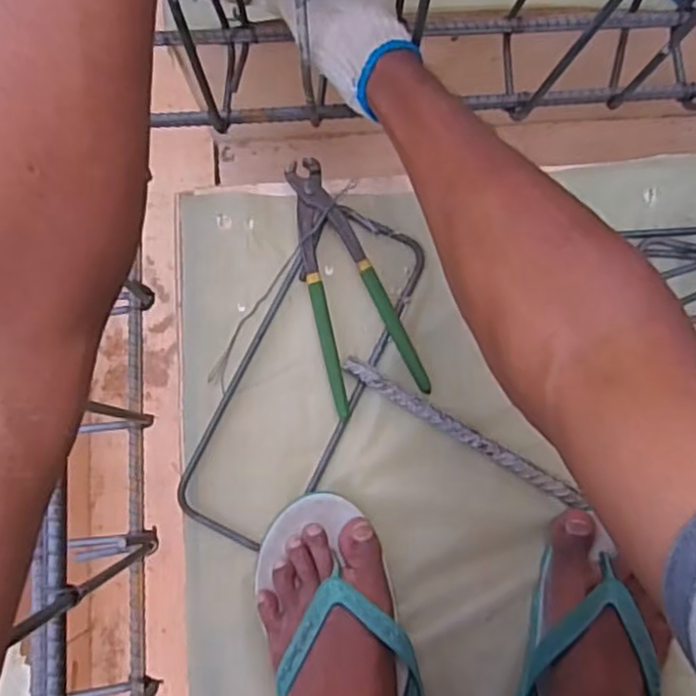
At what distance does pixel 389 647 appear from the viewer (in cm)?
52.1

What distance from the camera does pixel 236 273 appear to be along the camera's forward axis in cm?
60.2

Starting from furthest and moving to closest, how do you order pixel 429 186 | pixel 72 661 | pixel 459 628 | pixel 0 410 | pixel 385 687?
1. pixel 72 661
2. pixel 459 628
3. pixel 385 687
4. pixel 429 186
5. pixel 0 410

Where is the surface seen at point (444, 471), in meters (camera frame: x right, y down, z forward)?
(0.082, 0.104, 0.577)

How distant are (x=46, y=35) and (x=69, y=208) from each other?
0.05 meters

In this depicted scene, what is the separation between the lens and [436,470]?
578 millimetres

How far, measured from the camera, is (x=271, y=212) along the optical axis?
60.6cm

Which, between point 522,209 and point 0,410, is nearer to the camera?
point 0,410

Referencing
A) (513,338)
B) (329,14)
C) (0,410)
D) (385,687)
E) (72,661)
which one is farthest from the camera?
(72,661)

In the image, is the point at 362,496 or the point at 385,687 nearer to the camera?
the point at 385,687

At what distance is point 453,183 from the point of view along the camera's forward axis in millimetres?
390

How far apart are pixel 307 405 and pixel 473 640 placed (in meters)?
0.24

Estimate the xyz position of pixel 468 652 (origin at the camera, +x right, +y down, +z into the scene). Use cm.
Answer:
(10.1, 25.5, 57.3)

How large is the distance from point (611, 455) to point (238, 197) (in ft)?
1.42

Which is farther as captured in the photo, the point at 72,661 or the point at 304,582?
the point at 72,661

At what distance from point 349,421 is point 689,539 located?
37.3cm

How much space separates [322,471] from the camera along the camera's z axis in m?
0.58

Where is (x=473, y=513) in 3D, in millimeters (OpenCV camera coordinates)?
(105, 138, 573)

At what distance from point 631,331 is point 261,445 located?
35.9 centimetres

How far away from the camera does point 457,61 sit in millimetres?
672

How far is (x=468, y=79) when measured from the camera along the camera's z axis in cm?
67.7

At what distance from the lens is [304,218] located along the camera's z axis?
582mm

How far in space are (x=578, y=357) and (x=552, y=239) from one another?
0.07 m
